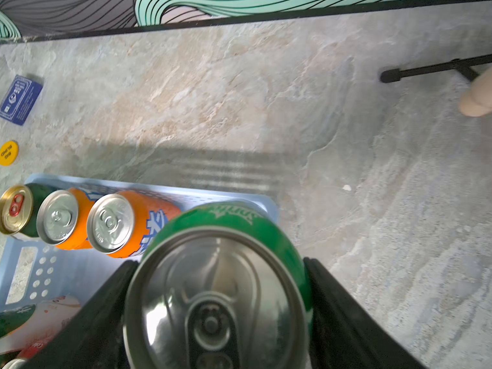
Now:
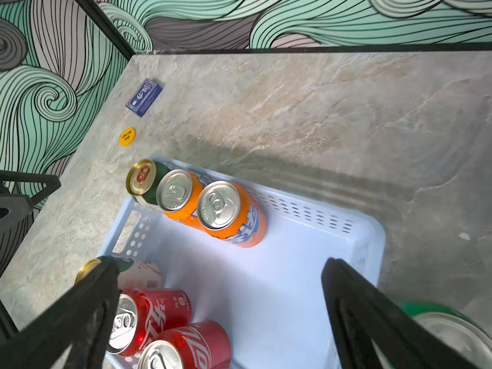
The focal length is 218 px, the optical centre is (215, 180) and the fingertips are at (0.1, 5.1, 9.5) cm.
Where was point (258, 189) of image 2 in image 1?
[157, 190]
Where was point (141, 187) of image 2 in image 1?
[18, 221]
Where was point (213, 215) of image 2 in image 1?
[107, 235]
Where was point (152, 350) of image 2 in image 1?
out of view
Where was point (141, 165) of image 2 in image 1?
[12, 194]
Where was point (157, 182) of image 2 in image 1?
[35, 212]
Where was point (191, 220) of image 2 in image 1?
[88, 245]
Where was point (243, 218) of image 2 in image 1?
[142, 230]
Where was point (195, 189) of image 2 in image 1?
[82, 211]
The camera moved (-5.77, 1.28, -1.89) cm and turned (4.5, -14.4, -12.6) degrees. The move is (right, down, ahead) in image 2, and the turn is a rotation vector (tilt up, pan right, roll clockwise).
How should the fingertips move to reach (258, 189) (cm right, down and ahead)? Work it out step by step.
Match in image 1: (157, 190)
Lens distortion: small
With the camera's turn undone = (157, 190) rotated by (-4.5, 14.4, 12.6) degrees = (210, 200)
Parallax in x = 210 - 258 = -48 px
Pixels from centre = 210 - 215 = -5 px
Depth = (focal length * move right - pixels from centre * move ahead) / parallax = (218 * (-5.77) - (-5) * (-1.89)) / (-48) = (-1257.86 - 9.45) / (-48) = -1267.31 / (-48) = 26.4 cm
Right of the camera: about 5.1 cm
Down from the camera: about 1.0 cm
Offset = (right, down, depth) - fingertips = (5.1, 1.0, 26.4) - (0.1, 5.1, 9.5) = (5.0, -4.1, 16.9) cm
Is that point where the fingertips would close? no
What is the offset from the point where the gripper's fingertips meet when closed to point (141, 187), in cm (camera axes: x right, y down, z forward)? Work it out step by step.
Match in image 1: (18, 221)
Lens distortion: small
With the camera's turn undone = (18, 221) rotated by (-4.5, 14.4, 12.6) degrees = (94, 199)
Parallax in x = 94 - 141 = -47 px
Pixels from centre = 94 - 215 = -121 px
Depth = (focal length * move right - pixels from centre * move ahead) / parallax = (218 * (-5.77) - (-121) * (-1.89)) / (-47) = (-1257.86 - 228.69) / (-47) = -1486.55 / (-47) = 31.6 cm
Right of the camera = (x - centre x) * depth / focal length = (141 - 215) * 31.6 / 218 = -10.7 cm
Down from the camera = (y - centre y) * depth / focal length = (187 - 180) * 31.6 / 218 = 1.0 cm
Offset = (right, down, depth) - fingertips = (-10.7, 1.0, 31.6) - (0.1, 5.1, 9.5) = (-10.8, -4.1, 22.1) cm
Is that point where the fingertips would close? no
